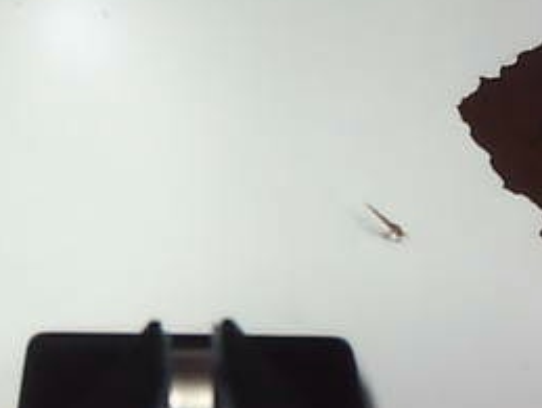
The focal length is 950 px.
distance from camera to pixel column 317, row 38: 24 centimetres
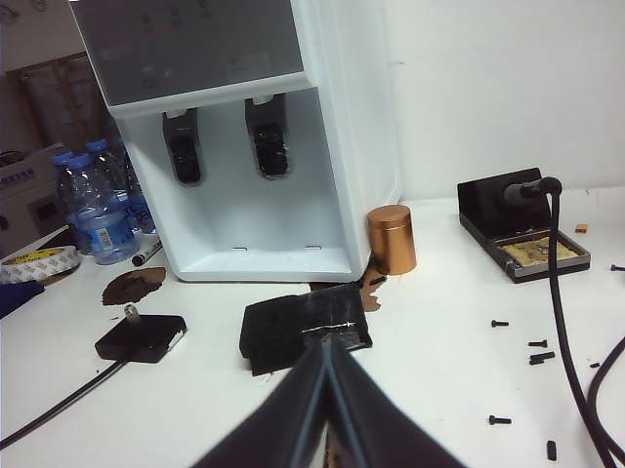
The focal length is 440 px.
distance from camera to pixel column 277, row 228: 52 centimetres
